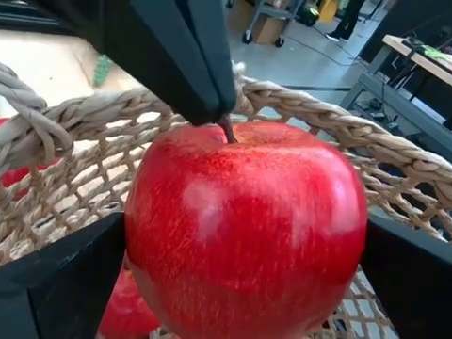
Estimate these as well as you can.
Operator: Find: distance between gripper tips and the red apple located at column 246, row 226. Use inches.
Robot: Approximately 1.4 in.
